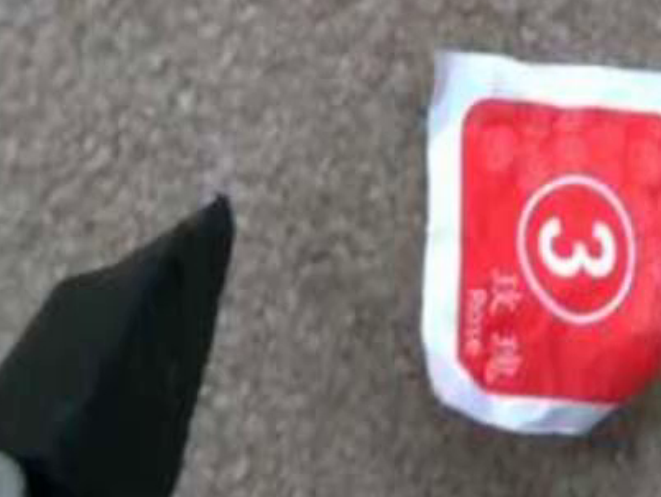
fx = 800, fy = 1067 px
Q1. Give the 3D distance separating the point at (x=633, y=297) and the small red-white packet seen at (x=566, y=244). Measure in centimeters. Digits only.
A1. 1.3

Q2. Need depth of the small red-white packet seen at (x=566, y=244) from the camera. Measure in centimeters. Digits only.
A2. 12.9

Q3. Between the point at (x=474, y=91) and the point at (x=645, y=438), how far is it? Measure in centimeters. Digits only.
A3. 5.5

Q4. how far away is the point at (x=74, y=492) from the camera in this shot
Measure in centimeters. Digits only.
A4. 8.4

